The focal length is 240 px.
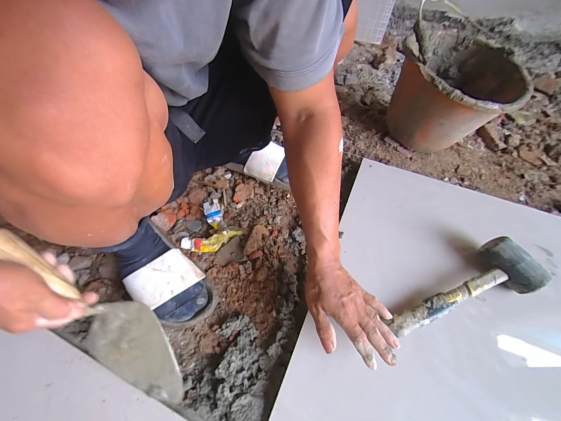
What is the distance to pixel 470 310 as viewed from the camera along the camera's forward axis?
0.405 metres

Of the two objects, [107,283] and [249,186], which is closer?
[107,283]

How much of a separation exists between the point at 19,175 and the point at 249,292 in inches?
15.09

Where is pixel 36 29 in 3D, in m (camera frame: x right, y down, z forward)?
(-0.112, -0.083, 0.109)

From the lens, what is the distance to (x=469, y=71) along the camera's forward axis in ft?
1.997

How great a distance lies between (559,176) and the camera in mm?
593

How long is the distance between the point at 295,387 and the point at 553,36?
1.524 meters

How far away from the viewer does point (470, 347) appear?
363 millimetres

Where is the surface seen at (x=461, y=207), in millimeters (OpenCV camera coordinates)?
(425, -6, 559)

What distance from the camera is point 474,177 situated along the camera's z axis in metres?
0.611

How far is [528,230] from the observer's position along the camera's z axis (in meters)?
0.495

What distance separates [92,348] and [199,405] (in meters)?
0.168

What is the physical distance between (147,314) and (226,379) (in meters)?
0.153

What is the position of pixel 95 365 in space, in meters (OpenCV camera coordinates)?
(-0.272, 0.228, 0.350)

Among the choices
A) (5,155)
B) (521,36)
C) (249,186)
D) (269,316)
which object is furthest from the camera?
(521,36)

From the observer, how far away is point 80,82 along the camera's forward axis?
121mm

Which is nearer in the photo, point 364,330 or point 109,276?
point 364,330

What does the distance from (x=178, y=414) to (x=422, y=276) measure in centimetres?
43.8

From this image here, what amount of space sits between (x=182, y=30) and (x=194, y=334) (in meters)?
0.433

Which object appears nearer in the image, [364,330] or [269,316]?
[364,330]

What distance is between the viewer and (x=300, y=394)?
0.335 metres

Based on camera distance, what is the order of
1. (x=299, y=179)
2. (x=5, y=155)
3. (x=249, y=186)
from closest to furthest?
(x=5, y=155) < (x=299, y=179) < (x=249, y=186)

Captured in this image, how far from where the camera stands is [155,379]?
1.097 feet
